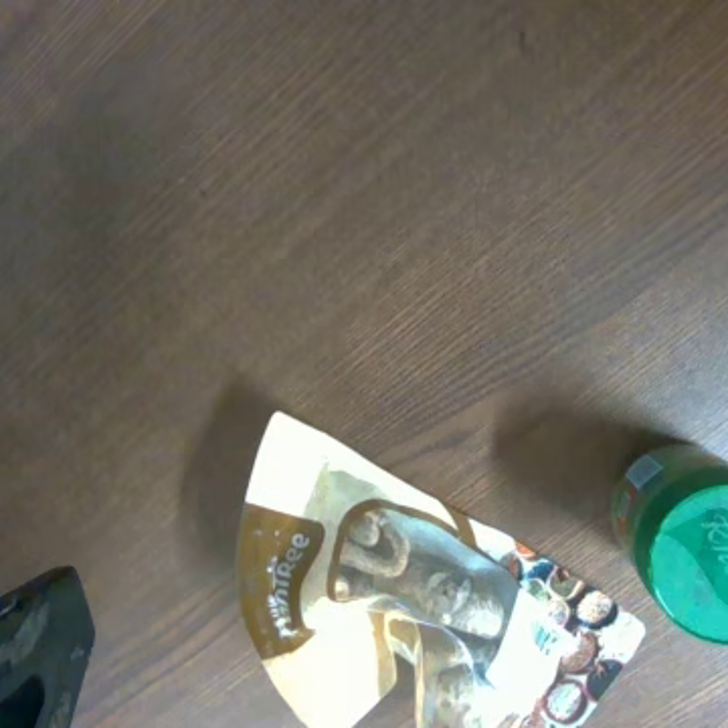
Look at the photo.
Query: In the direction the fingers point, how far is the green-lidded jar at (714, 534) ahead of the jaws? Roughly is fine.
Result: 13 cm
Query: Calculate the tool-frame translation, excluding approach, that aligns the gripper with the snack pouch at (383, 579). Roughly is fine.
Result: left 3 cm / down 15 cm
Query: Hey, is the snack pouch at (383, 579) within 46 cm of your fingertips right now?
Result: yes
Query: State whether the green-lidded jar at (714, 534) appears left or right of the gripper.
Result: right
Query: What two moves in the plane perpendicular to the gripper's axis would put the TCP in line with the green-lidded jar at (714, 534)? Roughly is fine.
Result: right 11 cm / down 10 cm
